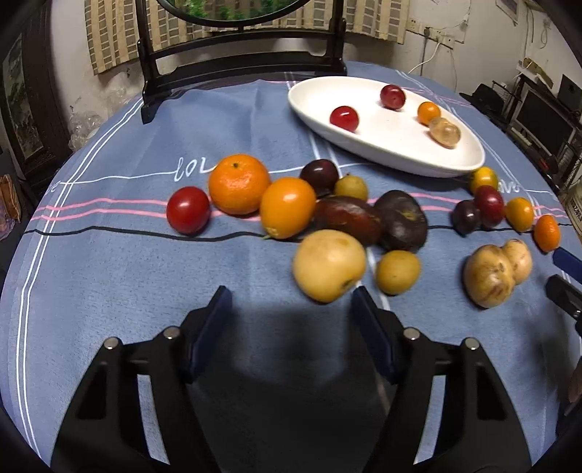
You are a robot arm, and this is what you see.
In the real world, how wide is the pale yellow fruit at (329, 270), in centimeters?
Roughly 3.8 centimeters
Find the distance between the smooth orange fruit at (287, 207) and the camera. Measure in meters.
Roughly 0.128 meters
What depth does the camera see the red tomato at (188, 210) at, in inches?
Roughly 5.2 inches
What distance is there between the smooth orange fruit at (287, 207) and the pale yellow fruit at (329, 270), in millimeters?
Roughly 45 millimeters
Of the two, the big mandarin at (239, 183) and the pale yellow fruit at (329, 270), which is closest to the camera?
The pale yellow fruit
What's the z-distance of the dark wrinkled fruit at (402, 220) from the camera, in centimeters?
Roughly 13.0 centimeters
